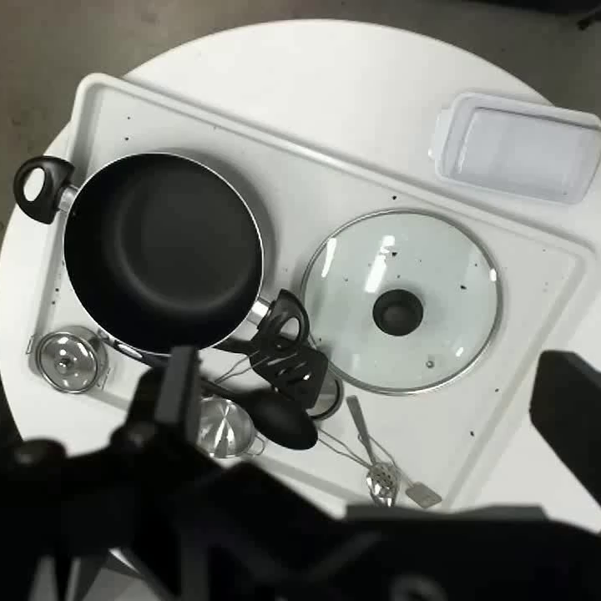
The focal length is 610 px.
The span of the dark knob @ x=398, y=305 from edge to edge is 6.0 centimetres.
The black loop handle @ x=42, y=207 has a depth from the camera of 75.0 centimetres.
